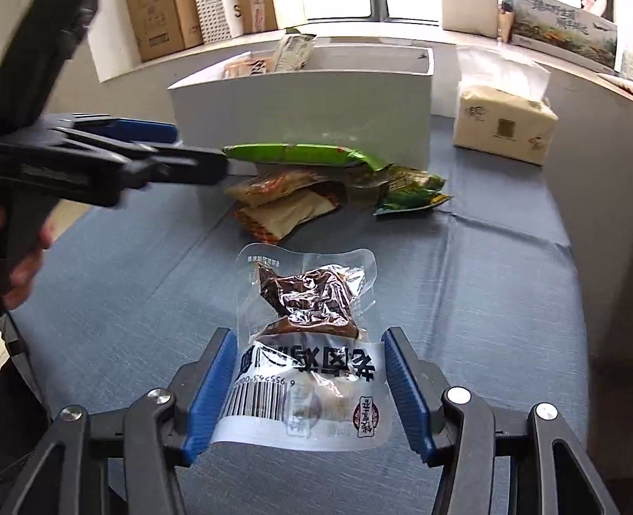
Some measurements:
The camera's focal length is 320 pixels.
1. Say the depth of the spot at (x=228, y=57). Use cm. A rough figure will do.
The spot at (x=228, y=57) sits about 53 cm away.
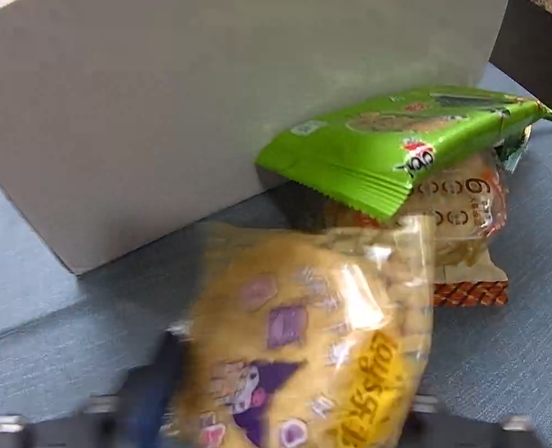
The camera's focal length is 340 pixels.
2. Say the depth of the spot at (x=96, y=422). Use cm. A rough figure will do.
The spot at (x=96, y=422) sits about 6 cm away.
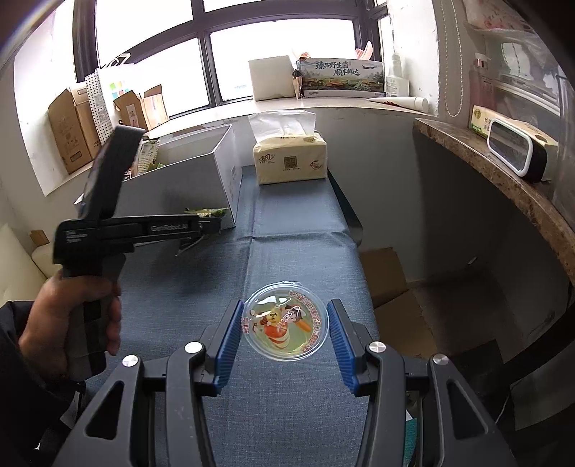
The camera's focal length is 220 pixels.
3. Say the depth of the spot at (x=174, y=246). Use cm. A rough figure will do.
The spot at (x=174, y=246) sits about 31 cm away.
